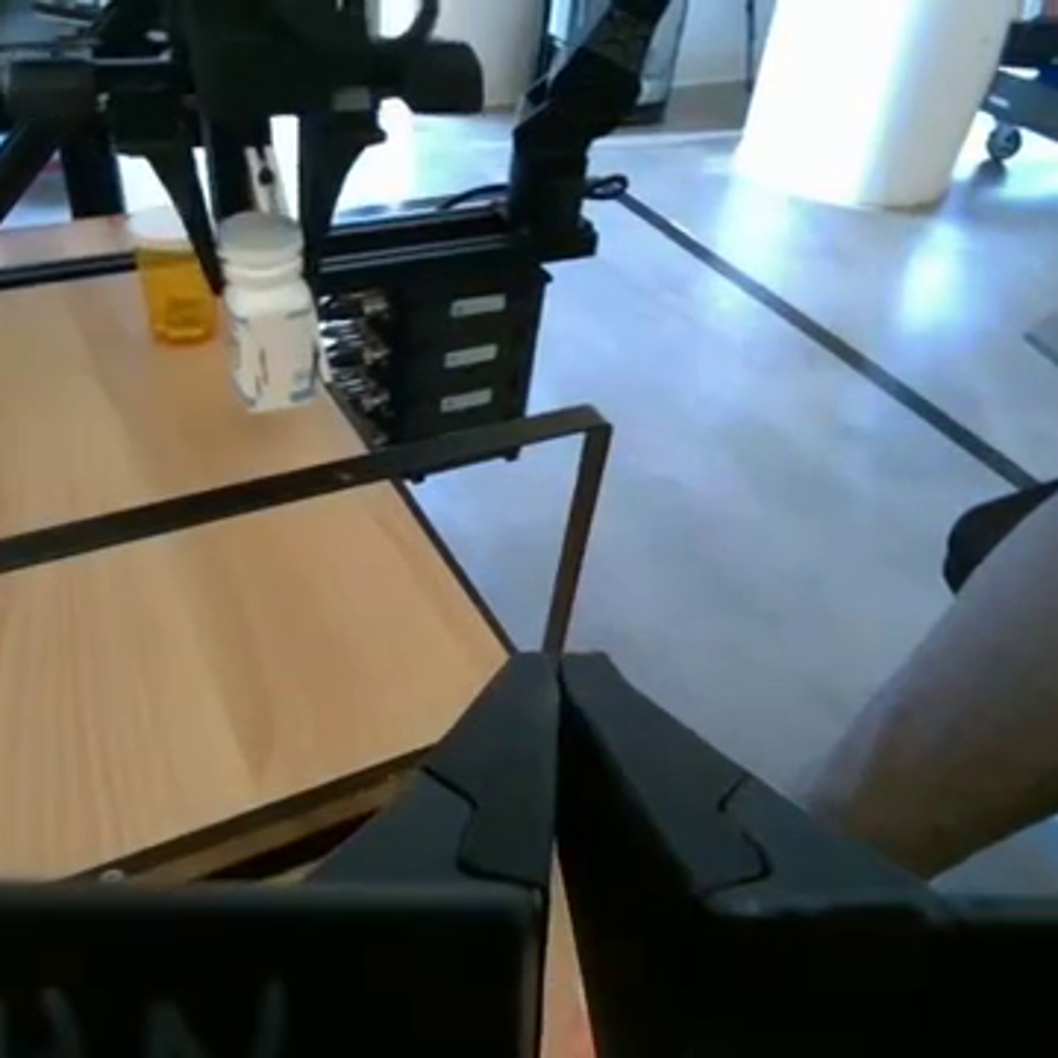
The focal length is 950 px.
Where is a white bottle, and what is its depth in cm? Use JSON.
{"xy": [260, 236], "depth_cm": 41.3}
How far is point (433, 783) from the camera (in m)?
0.073
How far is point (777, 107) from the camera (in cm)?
334.9
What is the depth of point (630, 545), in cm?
180.5
